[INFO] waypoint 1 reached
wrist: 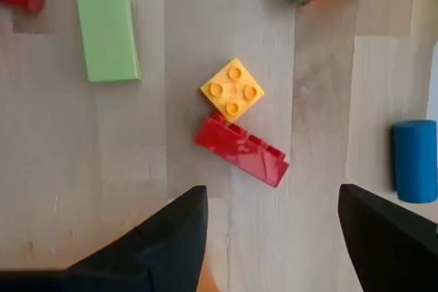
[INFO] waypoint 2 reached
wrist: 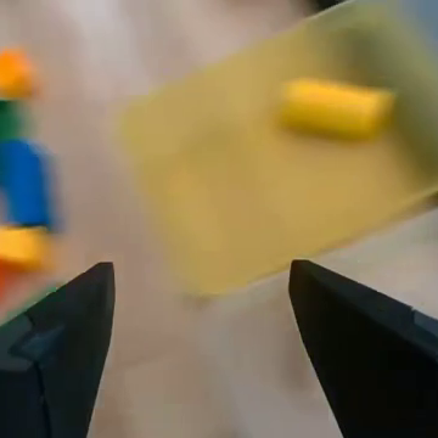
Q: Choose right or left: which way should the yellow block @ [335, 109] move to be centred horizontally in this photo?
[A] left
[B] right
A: [A]
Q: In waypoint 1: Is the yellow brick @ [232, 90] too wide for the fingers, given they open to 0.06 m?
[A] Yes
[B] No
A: [B]
